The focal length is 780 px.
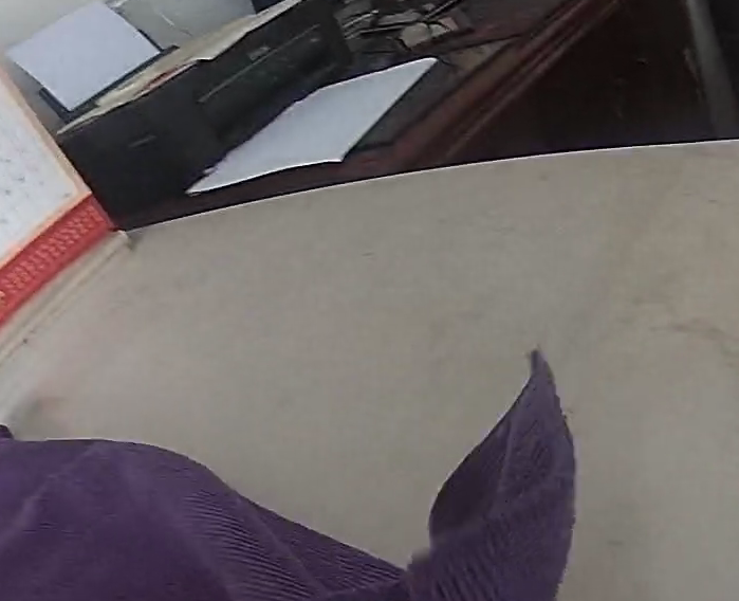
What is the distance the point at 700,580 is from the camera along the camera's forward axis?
182 mm

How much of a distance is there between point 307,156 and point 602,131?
28.17 inches

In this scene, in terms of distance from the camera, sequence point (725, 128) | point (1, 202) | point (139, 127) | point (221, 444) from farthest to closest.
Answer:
point (725, 128), point (139, 127), point (1, 202), point (221, 444)

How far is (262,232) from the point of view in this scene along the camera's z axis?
573mm

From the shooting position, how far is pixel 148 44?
114.7 centimetres

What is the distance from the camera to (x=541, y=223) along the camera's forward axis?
389 mm

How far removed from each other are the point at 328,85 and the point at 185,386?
2.322ft

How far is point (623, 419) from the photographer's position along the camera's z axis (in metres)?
0.247

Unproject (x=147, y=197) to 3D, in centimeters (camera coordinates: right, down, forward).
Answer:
(-26.8, -13.1, 92.6)

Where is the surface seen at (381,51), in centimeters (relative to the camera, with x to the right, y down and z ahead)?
(0.9, -34.9, 106.5)

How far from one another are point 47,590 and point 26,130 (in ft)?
1.624

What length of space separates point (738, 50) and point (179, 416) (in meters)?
1.354

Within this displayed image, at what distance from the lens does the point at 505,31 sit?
36.36 inches

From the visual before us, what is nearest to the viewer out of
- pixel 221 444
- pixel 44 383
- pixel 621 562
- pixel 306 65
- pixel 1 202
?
pixel 621 562

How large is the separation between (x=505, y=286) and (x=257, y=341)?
143 millimetres

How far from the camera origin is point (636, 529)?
0.677 feet

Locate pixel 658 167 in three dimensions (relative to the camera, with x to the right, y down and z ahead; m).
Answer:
(0.147, -0.074, 0.390)

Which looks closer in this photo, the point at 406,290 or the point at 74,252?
the point at 406,290

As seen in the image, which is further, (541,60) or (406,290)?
(541,60)

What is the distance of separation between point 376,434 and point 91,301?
43.2 centimetres

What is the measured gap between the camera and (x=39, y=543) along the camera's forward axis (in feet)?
1.003

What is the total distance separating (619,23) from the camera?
48.49 inches

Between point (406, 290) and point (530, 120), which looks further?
point (530, 120)
